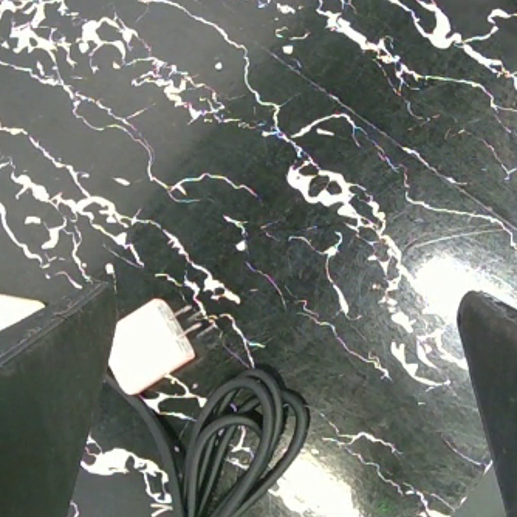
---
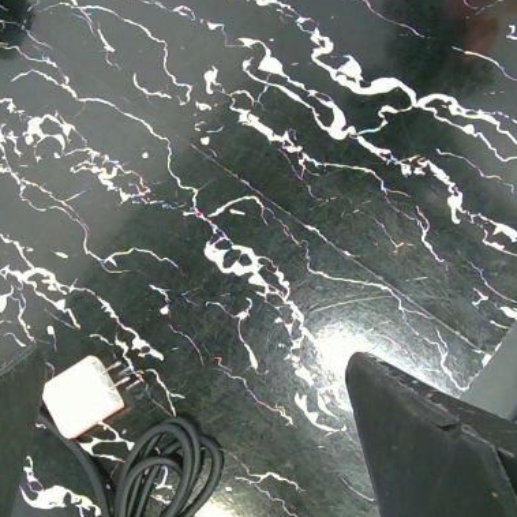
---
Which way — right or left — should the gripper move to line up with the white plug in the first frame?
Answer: Left
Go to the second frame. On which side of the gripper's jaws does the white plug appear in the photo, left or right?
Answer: Left
